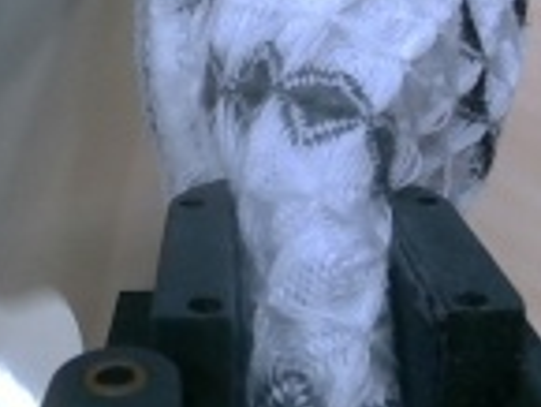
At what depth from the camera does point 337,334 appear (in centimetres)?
8.5

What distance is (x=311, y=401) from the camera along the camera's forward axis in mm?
83

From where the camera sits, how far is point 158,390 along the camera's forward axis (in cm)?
6.8

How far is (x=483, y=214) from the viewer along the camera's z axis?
0.938 ft

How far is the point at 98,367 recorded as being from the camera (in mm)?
71

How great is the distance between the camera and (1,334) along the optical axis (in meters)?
0.237

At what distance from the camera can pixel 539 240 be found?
28.2 cm

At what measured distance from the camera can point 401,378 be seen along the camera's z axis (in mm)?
85

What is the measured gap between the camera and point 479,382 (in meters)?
0.076
